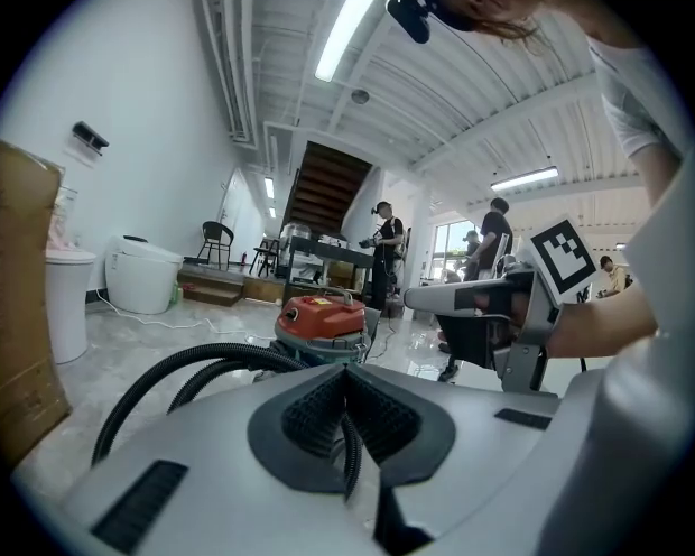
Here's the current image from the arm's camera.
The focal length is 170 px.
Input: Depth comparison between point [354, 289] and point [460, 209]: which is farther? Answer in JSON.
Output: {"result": "point [460, 209]"}
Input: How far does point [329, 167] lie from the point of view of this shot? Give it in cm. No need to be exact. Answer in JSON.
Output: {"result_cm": 293}
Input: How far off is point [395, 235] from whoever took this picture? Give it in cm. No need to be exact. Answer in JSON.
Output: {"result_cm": 217}
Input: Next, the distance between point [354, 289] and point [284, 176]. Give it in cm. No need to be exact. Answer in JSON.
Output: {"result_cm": 325}
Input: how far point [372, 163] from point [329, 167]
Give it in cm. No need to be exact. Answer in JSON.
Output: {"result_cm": 84}
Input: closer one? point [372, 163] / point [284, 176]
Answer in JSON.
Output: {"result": "point [372, 163]"}
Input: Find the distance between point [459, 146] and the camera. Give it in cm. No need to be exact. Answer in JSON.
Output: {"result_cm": 185}
